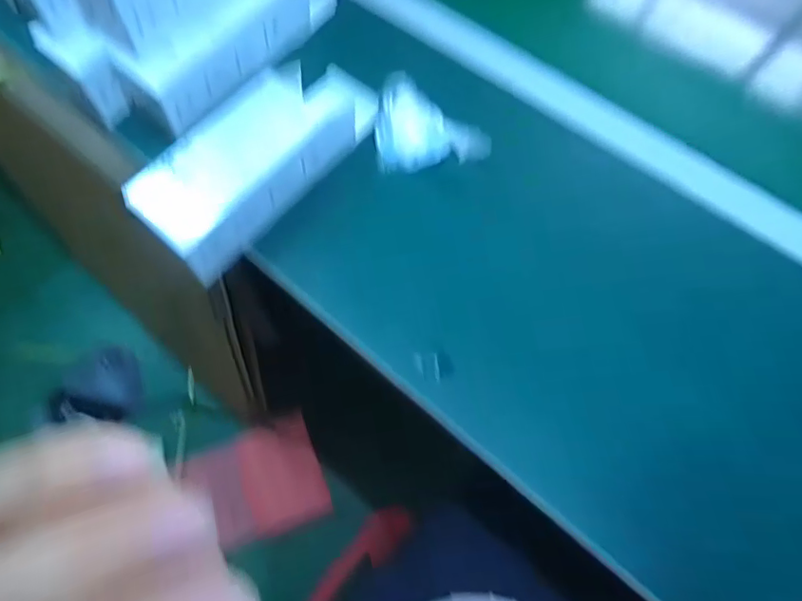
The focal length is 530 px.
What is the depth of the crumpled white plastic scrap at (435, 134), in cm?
51.0
